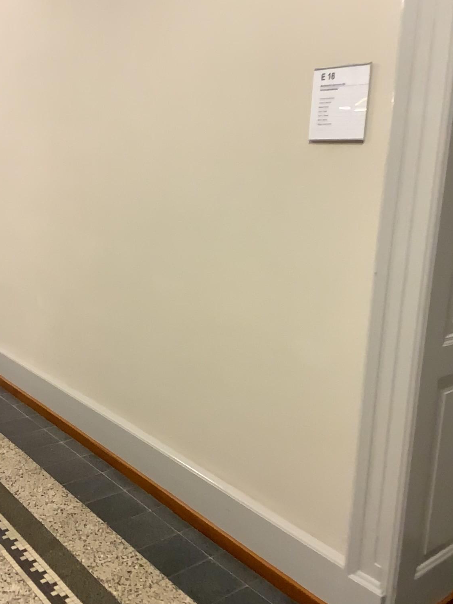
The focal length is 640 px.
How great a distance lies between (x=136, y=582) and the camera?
2.19m

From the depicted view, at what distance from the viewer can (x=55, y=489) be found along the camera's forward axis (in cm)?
276

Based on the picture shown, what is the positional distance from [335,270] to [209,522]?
1.17m

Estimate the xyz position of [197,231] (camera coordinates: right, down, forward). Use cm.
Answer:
(-11, -27, 247)

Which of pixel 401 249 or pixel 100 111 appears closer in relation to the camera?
pixel 401 249

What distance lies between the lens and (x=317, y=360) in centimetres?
206

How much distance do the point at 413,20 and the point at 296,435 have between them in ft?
4.33

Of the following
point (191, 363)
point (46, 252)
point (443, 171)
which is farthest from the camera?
point (46, 252)

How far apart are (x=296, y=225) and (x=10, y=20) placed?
95.7 inches

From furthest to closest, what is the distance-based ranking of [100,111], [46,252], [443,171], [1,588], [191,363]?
[46,252] → [100,111] → [191,363] → [1,588] → [443,171]

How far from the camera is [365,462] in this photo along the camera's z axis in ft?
6.32

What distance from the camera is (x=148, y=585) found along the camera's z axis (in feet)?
7.15

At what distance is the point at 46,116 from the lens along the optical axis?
332 cm

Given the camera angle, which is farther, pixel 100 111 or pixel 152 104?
pixel 100 111

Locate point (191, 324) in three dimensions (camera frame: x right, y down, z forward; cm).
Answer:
(-14, 9, 256)

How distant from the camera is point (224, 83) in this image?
2.26 m

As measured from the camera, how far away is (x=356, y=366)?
1.95 metres

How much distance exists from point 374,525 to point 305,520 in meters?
0.32

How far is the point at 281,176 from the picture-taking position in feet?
6.88

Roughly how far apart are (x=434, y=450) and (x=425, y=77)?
1.07 m

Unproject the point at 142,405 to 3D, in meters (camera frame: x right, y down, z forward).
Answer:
(-0.38, 0.47, 2.91)

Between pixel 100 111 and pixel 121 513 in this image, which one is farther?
pixel 100 111

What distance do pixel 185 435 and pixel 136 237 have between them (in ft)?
2.88
